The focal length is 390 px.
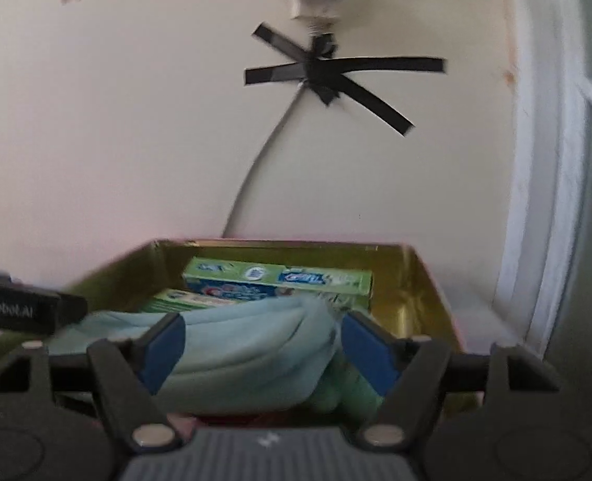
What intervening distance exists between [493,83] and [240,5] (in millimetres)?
294

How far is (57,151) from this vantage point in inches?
15.70

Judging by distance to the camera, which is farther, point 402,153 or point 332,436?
point 402,153

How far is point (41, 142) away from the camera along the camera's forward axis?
1.293 feet

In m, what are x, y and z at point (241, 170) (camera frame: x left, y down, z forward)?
(0.059, -0.076, 0.410)

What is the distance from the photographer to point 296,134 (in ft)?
1.308

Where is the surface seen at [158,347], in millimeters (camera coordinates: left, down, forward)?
(38, 30, 100)

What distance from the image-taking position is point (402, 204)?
422mm

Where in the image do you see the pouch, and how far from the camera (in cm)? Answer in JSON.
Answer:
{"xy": [254, 351], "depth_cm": 15.3}

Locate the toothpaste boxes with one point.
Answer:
(280, 280)

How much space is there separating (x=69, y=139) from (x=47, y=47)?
0.411 ft

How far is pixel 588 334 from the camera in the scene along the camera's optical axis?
0.345 metres

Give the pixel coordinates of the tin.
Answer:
(427,288)

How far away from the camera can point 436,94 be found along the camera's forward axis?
0.383 meters

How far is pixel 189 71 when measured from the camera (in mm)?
377

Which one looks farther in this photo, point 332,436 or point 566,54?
point 566,54

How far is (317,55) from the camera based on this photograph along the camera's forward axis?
1.212 feet

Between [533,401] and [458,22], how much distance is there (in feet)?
1.391

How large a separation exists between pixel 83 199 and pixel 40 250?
0.107m

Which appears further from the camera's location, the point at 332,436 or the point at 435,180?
the point at 435,180
